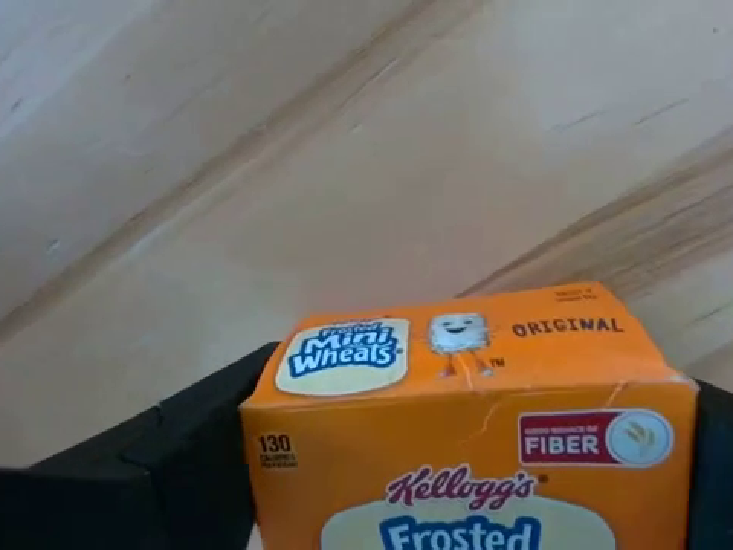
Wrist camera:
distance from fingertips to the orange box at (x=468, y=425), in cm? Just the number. 3
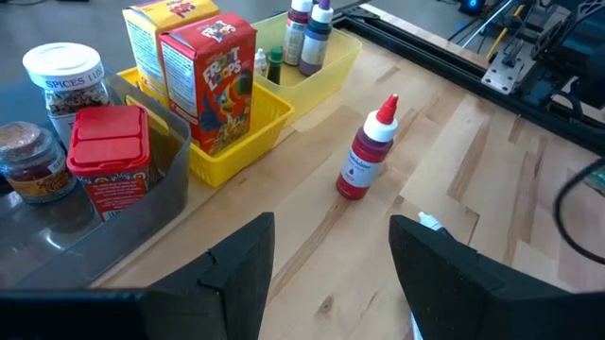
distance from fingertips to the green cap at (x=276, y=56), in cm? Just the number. 31
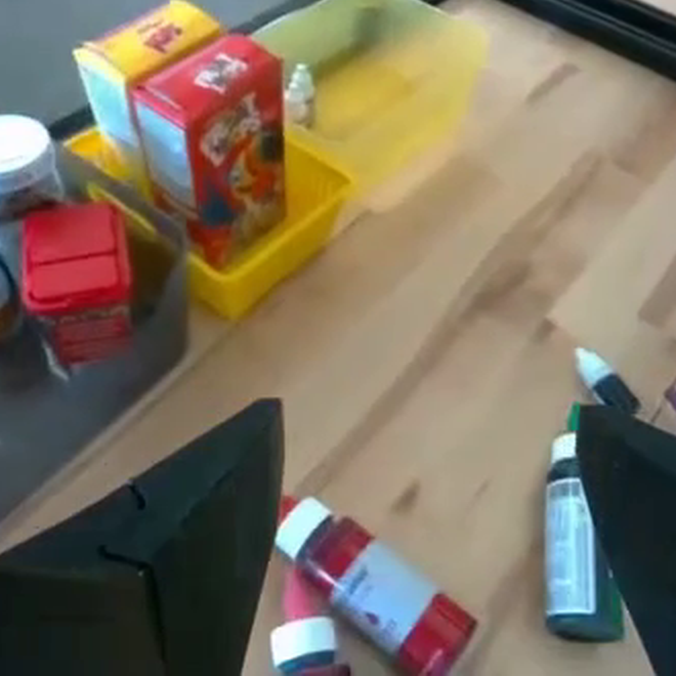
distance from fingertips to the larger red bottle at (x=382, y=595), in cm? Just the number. 20
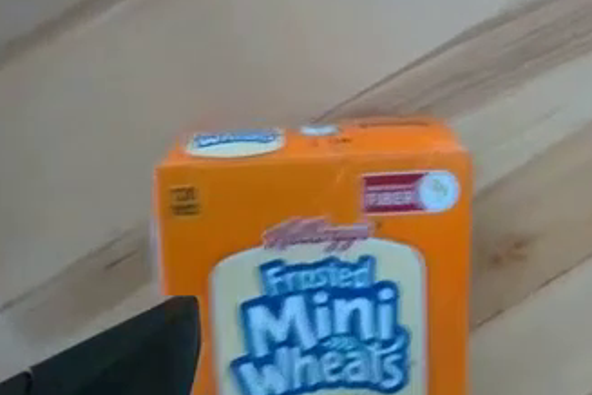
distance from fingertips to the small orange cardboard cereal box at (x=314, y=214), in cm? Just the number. 4
